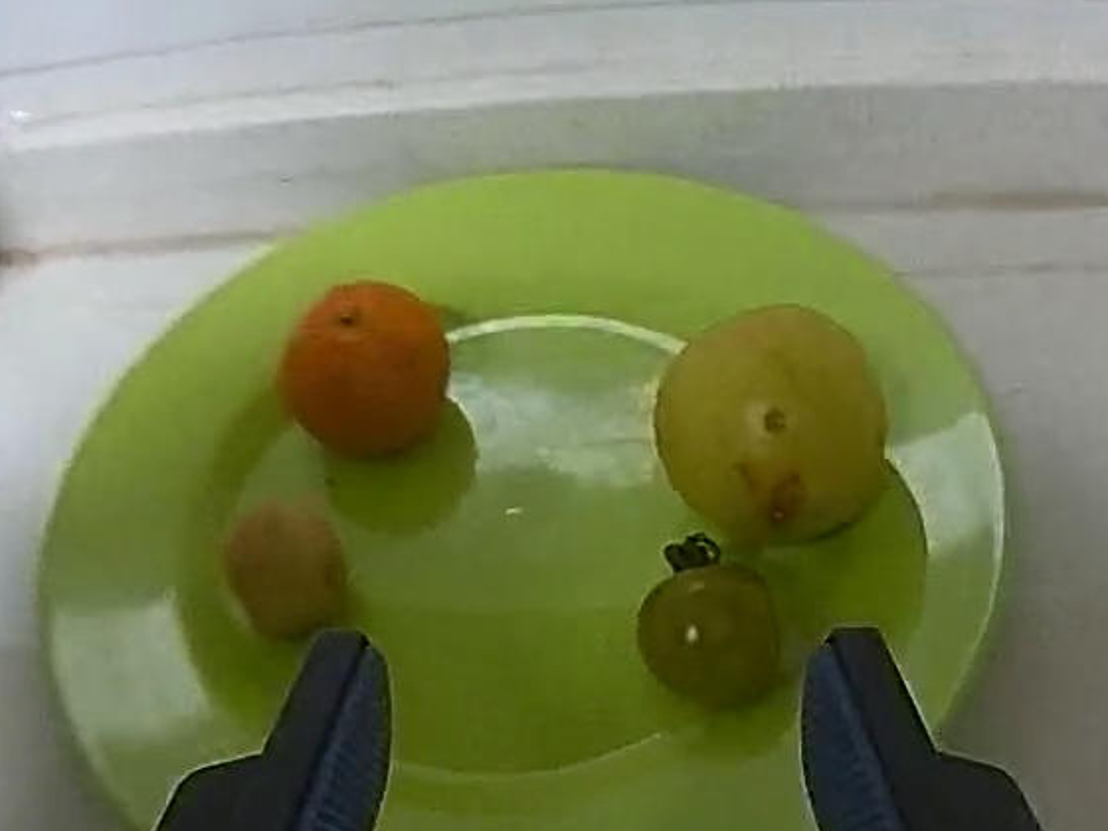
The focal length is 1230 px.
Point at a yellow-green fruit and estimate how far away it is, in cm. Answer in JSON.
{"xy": [770, 412], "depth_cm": 23.7}
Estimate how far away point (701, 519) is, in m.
0.25
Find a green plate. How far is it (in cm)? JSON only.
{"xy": [560, 806], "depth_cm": 22.1}
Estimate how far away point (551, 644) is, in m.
0.26
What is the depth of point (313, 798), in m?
0.09
